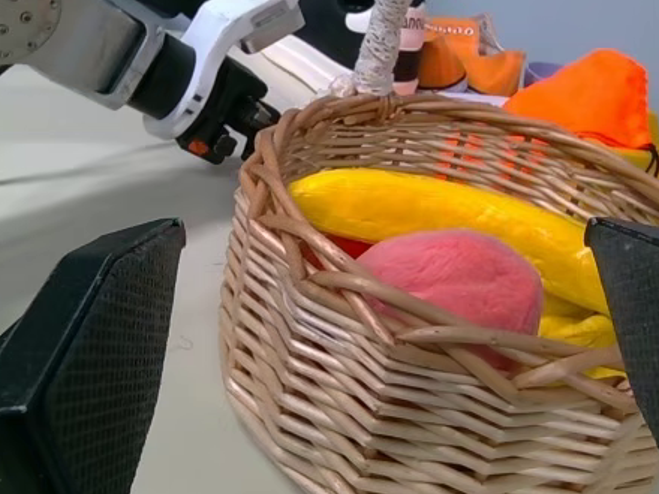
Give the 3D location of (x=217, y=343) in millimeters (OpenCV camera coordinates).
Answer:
(-52, 44, 276)

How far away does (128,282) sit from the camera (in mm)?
76

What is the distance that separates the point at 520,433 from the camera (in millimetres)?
173

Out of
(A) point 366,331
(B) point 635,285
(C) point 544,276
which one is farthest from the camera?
(C) point 544,276

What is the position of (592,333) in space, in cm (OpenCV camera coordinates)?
(10.4, 3.4, 23.5)

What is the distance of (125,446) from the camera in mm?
76

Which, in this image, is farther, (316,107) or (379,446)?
(316,107)

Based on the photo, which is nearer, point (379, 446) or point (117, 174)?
point (379, 446)

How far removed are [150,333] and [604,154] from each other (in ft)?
0.846

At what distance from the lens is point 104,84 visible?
1.045 feet

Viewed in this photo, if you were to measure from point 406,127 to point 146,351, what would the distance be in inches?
10.61

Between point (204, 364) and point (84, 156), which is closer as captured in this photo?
point (204, 364)

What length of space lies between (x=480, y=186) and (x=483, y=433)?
0.619 ft

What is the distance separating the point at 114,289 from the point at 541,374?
0.130 meters

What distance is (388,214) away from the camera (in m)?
0.261

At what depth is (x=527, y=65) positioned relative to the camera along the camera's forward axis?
0.668m

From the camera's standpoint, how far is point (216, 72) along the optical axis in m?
0.348

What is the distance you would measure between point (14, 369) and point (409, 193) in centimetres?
21.8

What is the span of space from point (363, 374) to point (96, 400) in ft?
0.406

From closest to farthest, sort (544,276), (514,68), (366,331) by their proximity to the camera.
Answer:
1. (366,331)
2. (544,276)
3. (514,68)

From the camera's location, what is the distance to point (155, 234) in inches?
3.49

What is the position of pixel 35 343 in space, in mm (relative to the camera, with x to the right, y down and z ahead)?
(-31, 10, 63)

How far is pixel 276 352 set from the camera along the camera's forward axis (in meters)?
0.216
